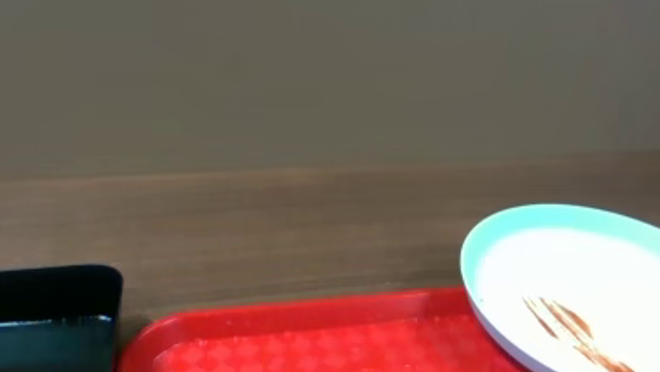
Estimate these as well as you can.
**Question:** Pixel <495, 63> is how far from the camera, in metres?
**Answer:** ~0.637 metres

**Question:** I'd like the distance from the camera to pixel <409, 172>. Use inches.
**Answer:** ~24.9 inches

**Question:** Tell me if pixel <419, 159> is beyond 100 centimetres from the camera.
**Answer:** no

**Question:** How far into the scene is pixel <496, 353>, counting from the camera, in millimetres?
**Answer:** ~366 millimetres

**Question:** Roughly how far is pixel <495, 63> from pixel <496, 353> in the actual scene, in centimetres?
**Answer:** ~36.5 centimetres

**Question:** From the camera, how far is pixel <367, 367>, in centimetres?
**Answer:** ~34.6 centimetres

